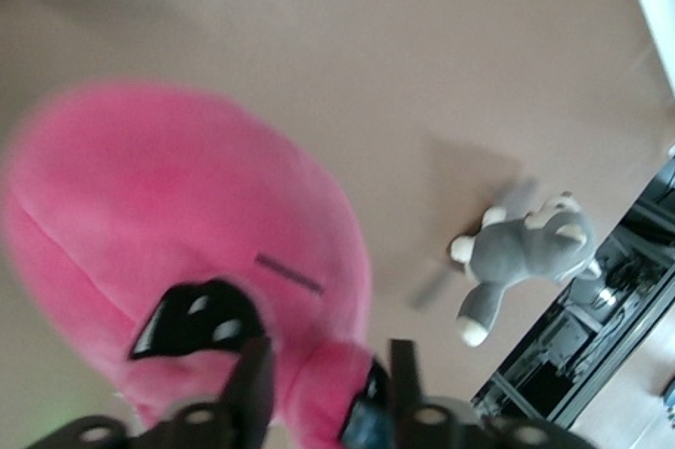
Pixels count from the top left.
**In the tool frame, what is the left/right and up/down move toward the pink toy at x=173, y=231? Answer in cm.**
Go 5.4 centimetres to the left and 4.2 centimetres up.

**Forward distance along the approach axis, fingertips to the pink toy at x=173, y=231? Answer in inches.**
Something like 1.2 inches.

